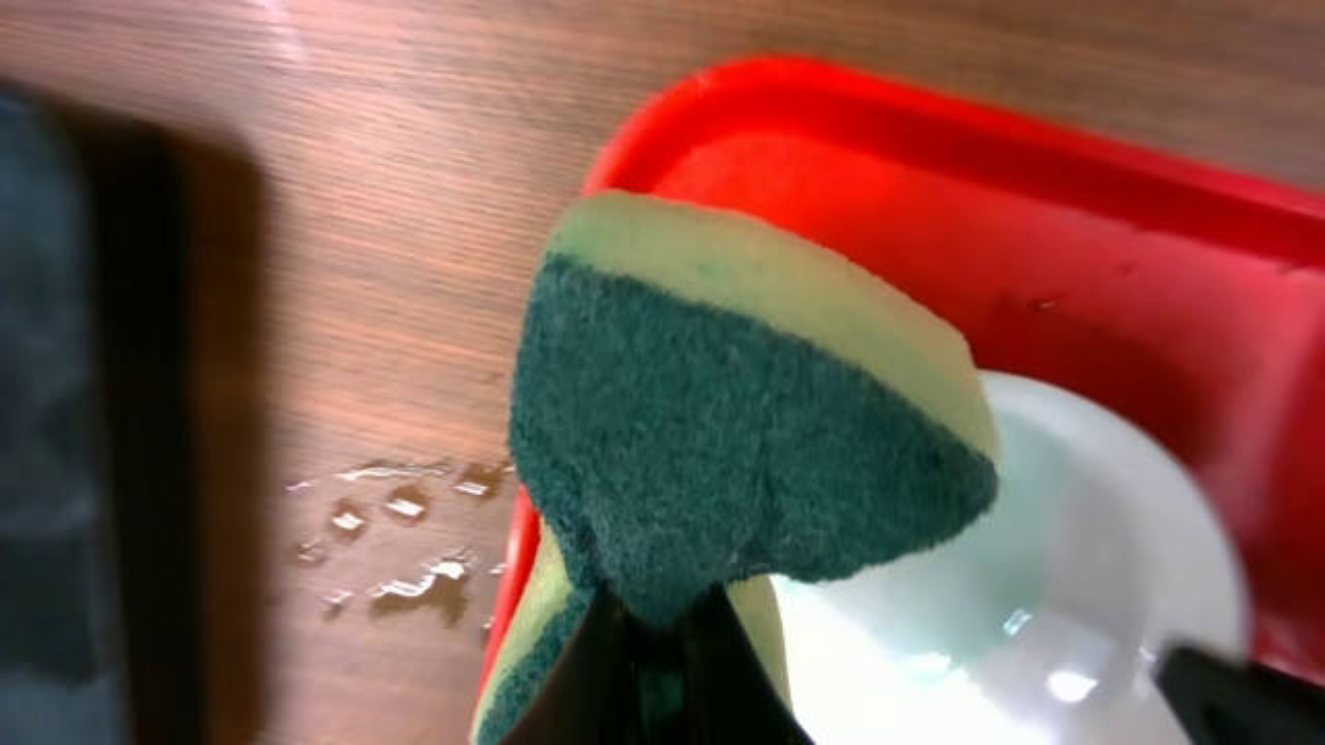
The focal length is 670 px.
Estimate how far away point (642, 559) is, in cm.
8.0
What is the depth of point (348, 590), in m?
0.221
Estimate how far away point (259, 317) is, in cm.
19.6
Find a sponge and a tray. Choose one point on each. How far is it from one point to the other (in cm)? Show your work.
Sponge: pixel (752, 423), depth ≈ 7.9 cm
Tray: pixel (1114, 261), depth ≈ 17.5 cm
Gap in the image plane ≈ 11.4 cm
Depth gap = 17.5 − 7.9 = 9.6 cm
Distance = √(gap in the image plane² + depth gap²) = √(11.4² + 9.6²) = 14.9 cm
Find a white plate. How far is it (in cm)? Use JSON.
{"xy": [986, 642], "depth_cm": 20.4}
